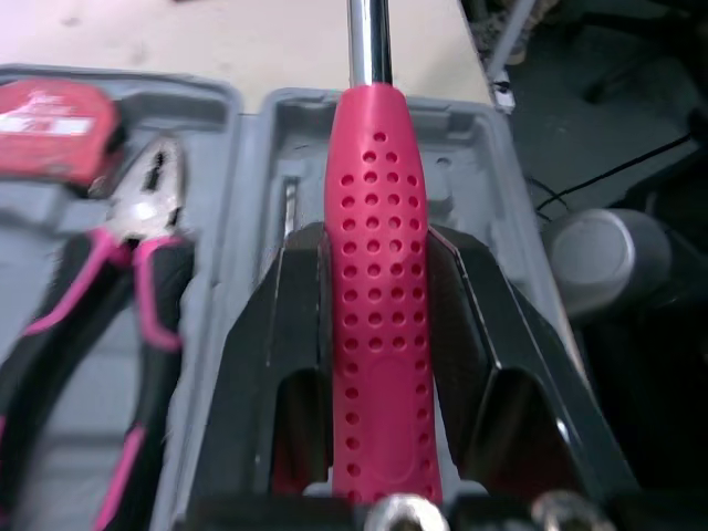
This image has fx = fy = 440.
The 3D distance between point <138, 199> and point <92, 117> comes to 4.9 centimetres.
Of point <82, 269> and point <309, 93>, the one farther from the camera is point <309, 93>.
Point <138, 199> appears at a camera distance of 17.8 centimetres.
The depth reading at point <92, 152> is 18.2 centimetres.
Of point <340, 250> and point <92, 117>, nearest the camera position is point <340, 250>.
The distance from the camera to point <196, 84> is 20.3 centimetres.
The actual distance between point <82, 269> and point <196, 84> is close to 10.0 centimetres.
